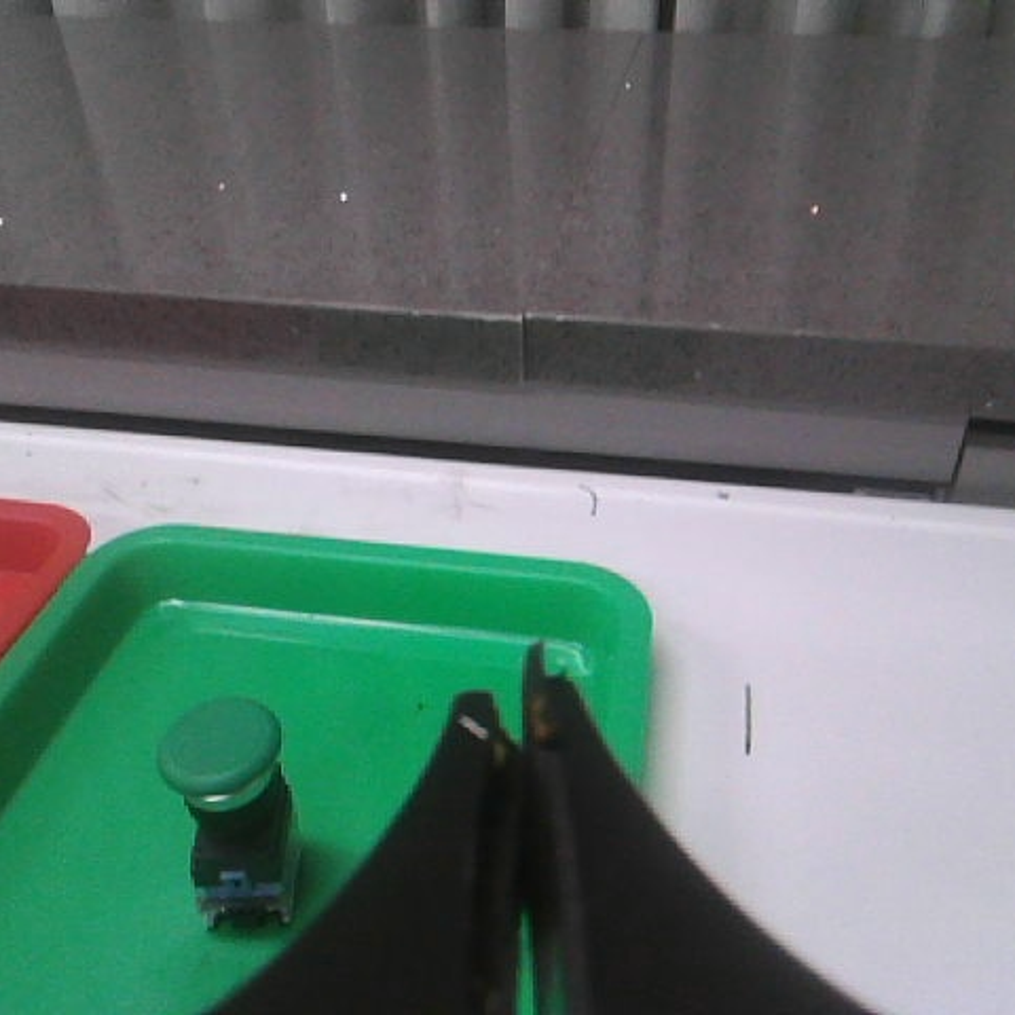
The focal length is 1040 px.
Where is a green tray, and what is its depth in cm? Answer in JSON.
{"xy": [20, 882], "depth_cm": 36.7}
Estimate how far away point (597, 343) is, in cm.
52.7
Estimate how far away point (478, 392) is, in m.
0.566
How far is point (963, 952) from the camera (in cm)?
34.5
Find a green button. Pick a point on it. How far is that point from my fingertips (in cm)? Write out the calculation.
Where the fingertips would meet: at (525, 768), depth ≈ 11.7 cm
Green button: at (220, 745), depth ≈ 32.1 cm
Forward = object depth − fingertip depth = 32.1 − 11.7 = 20.4 cm
Right of the fingertips ≈ -8.8 cm
Down from the fingertips ≈ 4.9 cm
Total distance = √(forward² + right² + down²) = √(20.4² + (-8.8)² + 4.9²) = 22.8 cm
